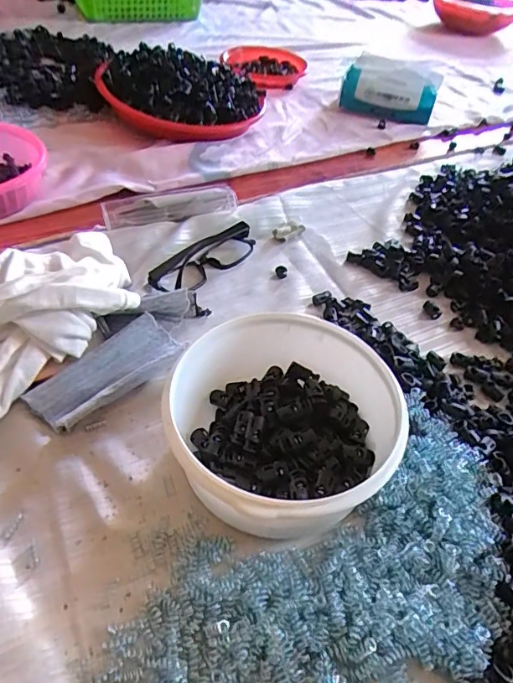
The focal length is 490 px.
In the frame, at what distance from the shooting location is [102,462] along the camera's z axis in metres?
0.371

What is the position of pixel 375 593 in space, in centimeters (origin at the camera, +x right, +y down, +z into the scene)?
(7.4, 15.7, 30.1)

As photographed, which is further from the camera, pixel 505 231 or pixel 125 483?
pixel 505 231

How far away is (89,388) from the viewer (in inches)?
16.13

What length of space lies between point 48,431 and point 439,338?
0.364 meters

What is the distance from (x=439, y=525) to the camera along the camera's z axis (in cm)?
32.4

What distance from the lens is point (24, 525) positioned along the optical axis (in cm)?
33.9

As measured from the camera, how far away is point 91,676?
0.911ft

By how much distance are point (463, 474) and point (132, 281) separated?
35.7 centimetres

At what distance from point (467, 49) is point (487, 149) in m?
0.792

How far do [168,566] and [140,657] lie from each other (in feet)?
0.173

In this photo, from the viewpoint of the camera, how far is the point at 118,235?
0.568m

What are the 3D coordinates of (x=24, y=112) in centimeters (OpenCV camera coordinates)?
(-44.4, -43.8, 95.9)

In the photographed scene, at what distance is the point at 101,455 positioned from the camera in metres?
0.375

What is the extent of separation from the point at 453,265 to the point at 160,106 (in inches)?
21.14

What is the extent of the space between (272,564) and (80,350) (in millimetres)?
238

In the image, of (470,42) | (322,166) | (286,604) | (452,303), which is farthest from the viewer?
(470,42)

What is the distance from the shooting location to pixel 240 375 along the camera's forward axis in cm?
41.2

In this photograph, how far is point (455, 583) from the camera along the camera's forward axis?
0.303 m

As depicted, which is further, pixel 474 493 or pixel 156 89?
pixel 156 89

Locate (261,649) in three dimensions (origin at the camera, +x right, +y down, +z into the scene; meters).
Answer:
(0.003, 0.178, 0.280)

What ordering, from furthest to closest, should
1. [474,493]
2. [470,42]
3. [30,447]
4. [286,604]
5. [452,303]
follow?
[470,42] → [452,303] → [30,447] → [474,493] → [286,604]

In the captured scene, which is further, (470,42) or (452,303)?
(470,42)
